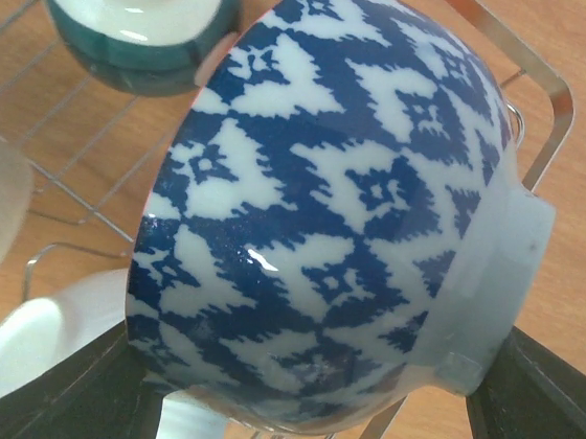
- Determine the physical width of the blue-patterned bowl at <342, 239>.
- 7 centimeters
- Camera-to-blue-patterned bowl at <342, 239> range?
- 6 centimeters
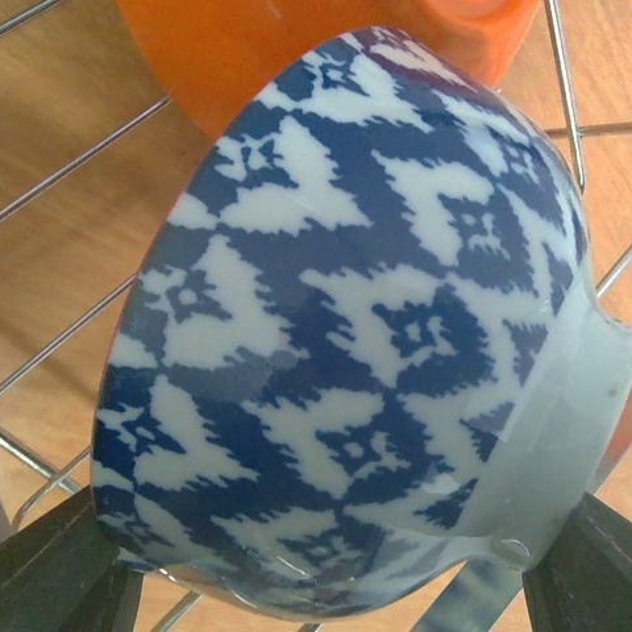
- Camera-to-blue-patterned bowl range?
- 6 centimeters
